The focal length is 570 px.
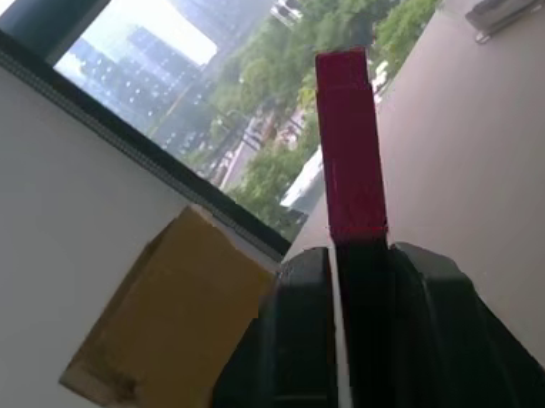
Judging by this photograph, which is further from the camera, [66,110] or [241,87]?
[241,87]

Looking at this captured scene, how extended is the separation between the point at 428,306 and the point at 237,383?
0.026m

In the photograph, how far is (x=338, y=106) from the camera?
0.092m

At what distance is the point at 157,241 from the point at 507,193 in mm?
217

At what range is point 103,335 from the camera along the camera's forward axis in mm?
346

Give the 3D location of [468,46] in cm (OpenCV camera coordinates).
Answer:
(18.0, -14.5, 50.5)

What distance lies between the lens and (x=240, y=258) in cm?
38.4

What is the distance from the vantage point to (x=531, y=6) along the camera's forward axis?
0.439 metres

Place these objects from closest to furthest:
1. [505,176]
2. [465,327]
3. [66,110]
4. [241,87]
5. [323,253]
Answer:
[465,327] → [323,253] → [505,176] → [66,110] → [241,87]

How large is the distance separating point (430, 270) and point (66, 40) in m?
0.897

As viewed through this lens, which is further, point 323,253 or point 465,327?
point 323,253

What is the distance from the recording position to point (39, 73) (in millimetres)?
804

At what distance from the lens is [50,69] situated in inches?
31.97

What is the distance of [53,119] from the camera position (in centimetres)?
77.2

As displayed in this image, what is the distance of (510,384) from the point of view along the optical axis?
6.2cm

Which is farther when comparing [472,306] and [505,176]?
[505,176]

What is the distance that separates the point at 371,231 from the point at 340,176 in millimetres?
10

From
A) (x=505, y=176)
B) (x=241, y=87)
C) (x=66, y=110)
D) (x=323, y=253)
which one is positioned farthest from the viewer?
(x=241, y=87)

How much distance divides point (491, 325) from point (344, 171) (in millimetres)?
34

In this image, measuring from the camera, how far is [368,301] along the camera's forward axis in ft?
0.289

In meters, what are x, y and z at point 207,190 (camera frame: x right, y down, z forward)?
(-0.093, -0.020, 0.828)

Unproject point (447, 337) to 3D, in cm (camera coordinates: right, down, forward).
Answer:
(2.1, 1.6, 6.7)

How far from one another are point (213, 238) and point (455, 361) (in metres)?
0.321
